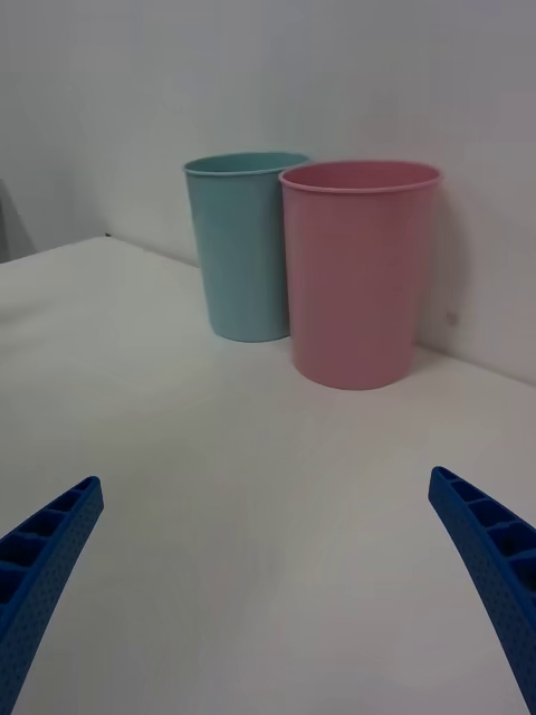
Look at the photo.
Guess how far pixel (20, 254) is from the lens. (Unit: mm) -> About 1681 mm.
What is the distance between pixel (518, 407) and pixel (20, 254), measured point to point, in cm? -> Somewhere around 177.8 cm.
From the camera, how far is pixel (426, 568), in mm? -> It's roughly 317 mm from the lens.
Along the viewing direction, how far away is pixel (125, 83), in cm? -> 79.6 cm.
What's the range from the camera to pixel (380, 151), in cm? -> I'd estimate 50.9 cm.
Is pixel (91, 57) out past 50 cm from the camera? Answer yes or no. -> yes
